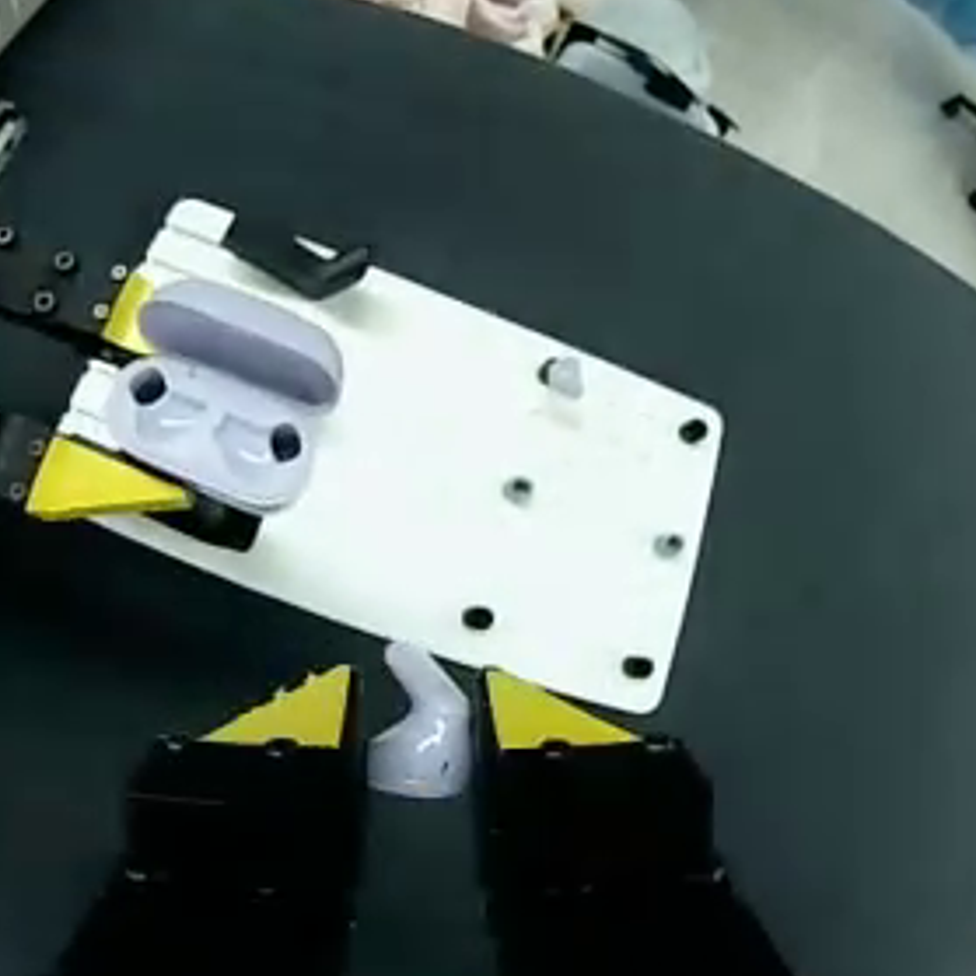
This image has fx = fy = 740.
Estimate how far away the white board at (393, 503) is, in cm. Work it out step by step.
Real size ≈ 15.7 cm
Opposite edges: (348, 623), (469, 309)
Size in pixels = √((469 - 348)² + (623 - 309)²) = 337 px
Distance = focal length · real size / size in pixels = 740 · 15.7 / 337 = 34.5 cm
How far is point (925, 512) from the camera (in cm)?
38.8
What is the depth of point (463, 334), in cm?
35.1
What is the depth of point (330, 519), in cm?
31.1
